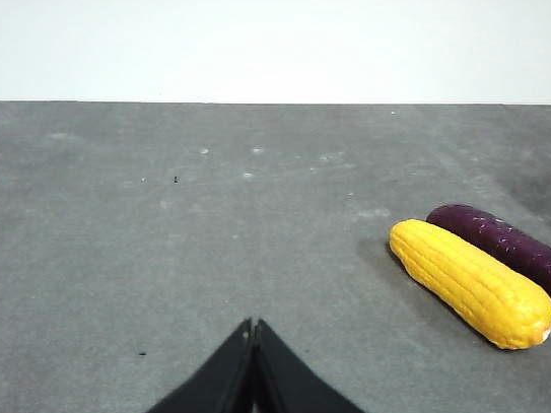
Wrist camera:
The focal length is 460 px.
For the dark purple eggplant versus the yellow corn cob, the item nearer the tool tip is the yellow corn cob.
